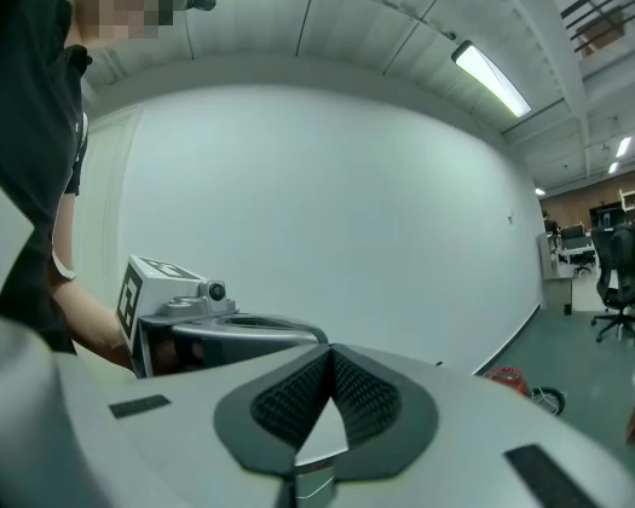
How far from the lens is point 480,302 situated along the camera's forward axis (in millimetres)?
1029

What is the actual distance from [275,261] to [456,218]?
3.966 feet

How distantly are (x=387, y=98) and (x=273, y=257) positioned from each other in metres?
1.388

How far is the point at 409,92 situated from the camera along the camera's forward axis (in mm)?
1130

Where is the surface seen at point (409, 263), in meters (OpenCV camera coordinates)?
(0.496, 0.049, 0.911)

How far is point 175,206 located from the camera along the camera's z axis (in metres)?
0.690

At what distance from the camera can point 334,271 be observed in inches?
32.16

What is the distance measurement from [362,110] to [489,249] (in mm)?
1430

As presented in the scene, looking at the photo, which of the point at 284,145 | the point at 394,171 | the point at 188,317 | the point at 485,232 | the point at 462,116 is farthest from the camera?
the point at 462,116

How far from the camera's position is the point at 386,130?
995 millimetres

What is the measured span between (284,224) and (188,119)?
0.811 metres

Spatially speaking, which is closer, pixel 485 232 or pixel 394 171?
pixel 394 171

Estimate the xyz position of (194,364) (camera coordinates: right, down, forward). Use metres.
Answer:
(-0.081, 0.071, 0.096)

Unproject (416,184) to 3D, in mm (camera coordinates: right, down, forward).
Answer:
(609, -434, 991)

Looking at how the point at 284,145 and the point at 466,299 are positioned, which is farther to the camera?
the point at 466,299

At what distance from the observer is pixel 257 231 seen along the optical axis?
2.492 ft

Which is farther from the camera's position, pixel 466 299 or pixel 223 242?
pixel 466 299

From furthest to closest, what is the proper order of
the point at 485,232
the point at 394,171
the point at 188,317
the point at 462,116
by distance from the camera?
the point at 462,116
the point at 485,232
the point at 394,171
the point at 188,317

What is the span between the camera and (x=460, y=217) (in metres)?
1.061

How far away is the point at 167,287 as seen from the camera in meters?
0.129

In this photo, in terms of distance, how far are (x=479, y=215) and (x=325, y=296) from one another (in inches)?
55.01

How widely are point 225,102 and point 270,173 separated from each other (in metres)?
0.554

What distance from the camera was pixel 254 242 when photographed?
0.753 metres
